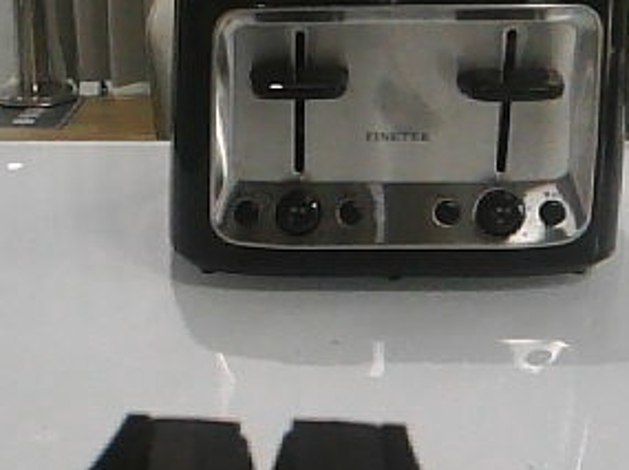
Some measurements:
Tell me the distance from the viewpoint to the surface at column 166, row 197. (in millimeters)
Estimated at 789mm.
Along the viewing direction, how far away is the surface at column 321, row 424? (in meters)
The depth is 0.118m.
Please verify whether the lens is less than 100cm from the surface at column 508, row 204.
Yes.
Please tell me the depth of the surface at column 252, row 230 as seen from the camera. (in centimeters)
I'd say 62.2cm.
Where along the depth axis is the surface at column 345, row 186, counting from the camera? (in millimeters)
Around 622mm.
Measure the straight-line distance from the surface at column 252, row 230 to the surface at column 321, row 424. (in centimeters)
The distance is about 50.5cm.
